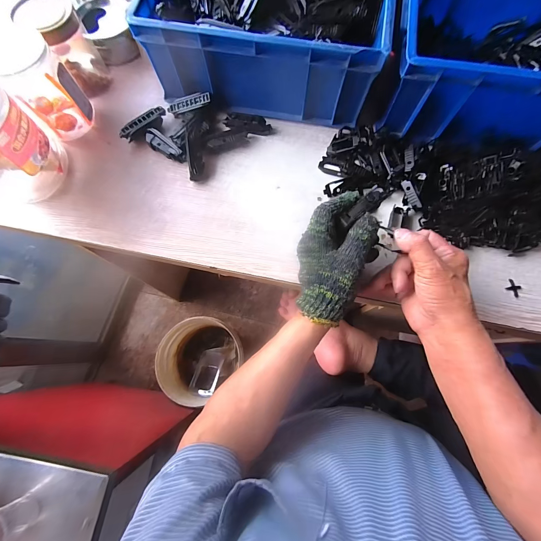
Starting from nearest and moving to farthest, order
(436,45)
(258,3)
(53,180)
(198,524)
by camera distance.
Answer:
(198,524) < (258,3) < (53,180) < (436,45)

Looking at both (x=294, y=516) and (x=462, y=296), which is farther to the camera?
(x=462, y=296)

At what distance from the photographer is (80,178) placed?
43.0 centimetres

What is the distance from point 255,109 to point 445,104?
0.919 feet

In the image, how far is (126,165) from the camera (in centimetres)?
43.6

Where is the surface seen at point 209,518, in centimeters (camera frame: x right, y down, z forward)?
(-5.3, 21.5, 23.7)

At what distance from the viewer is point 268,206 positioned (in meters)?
0.417

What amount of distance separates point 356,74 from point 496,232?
0.930ft

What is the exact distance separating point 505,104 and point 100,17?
0.635 meters

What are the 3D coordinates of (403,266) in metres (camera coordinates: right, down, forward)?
(0.155, -0.005, 0.319)

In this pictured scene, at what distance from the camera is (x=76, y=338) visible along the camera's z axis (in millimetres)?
1035

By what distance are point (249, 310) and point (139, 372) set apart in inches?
19.52

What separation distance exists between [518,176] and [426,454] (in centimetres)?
38.3

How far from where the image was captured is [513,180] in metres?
0.379

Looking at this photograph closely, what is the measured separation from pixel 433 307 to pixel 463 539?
0.187m

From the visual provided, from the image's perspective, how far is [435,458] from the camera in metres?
0.306

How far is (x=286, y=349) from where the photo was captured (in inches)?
12.44

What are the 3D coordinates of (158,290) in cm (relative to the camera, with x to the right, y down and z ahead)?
(-46.8, 8.3, 114.1)

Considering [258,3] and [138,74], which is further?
[138,74]

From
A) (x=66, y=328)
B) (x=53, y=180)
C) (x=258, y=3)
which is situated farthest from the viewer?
(x=66, y=328)

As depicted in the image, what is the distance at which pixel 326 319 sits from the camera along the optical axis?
308 mm

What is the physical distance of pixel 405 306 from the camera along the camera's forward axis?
329 millimetres

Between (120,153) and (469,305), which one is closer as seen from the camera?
(469,305)
